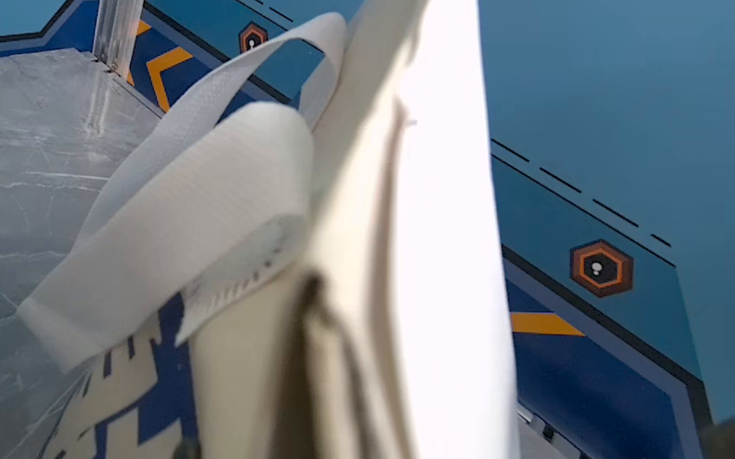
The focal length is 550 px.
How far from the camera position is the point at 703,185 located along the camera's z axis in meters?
0.49

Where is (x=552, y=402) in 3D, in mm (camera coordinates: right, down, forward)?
(156, 144, 598)

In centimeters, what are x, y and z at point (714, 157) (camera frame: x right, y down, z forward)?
(23.6, -5.4, 47.8)

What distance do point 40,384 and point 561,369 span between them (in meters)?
0.45

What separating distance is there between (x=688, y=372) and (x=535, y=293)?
0.371 feet

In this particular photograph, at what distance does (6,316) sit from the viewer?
0.34 metres

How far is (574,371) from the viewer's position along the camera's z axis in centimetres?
57.8

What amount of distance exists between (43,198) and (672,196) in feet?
1.66

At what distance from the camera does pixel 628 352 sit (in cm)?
55.2

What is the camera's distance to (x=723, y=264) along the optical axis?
19.69 inches

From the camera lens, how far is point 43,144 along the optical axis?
0.48 metres

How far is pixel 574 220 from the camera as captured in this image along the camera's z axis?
0.53 m

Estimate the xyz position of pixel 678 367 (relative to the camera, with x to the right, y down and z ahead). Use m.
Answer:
(0.231, 0.096, 0.540)

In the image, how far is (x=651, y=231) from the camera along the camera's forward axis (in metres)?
0.51

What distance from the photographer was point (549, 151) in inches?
20.62
